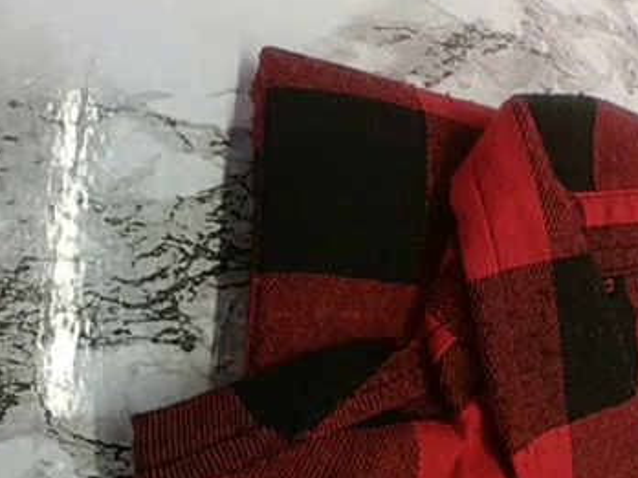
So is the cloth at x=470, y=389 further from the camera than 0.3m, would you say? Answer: No
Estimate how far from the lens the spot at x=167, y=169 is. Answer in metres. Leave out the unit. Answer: 0.127
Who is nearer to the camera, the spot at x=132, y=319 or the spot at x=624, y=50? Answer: spot at x=132, y=319
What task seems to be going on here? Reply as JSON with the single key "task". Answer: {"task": "handling or folding a garment on a table"}
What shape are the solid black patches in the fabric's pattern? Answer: Square or rectangular
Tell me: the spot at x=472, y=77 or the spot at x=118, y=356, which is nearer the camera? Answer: spot at x=118, y=356
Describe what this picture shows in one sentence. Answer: A red and black checked piece of clothing lies loosely folded on a shiny white surface with dark marble-like veins.
